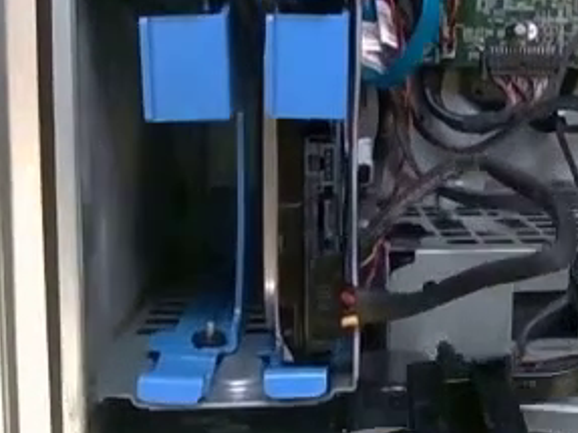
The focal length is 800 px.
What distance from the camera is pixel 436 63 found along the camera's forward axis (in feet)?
1.097

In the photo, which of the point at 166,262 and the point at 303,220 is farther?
the point at 166,262

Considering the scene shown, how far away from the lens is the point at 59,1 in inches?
7.32

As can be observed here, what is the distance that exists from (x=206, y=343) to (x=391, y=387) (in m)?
0.056

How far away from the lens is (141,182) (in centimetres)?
28.0

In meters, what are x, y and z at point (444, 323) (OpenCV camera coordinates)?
(0.053, 0.036, 0.270)

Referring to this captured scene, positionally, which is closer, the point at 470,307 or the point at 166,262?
the point at 470,307

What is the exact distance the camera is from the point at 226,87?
0.662ft

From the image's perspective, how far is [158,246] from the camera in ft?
0.995

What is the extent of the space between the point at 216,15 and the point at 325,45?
0.028 m

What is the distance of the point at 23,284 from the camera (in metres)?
0.365

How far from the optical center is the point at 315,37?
0.198m

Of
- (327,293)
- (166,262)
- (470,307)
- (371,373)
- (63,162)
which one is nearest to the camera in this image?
(63,162)

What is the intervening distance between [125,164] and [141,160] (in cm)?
2.2

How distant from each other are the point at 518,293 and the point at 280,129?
11.3 cm

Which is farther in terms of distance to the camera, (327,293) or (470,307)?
(470,307)

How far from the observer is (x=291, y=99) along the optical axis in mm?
200

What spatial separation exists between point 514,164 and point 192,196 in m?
0.143

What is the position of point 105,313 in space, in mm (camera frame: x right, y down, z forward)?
(-51, 27, 238)

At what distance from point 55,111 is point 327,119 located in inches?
2.59

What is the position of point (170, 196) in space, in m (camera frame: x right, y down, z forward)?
(-0.046, -0.009, 0.326)

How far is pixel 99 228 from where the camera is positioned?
231 millimetres

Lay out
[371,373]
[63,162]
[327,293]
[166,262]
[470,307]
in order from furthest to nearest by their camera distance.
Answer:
[166,262] → [470,307] → [371,373] → [327,293] → [63,162]
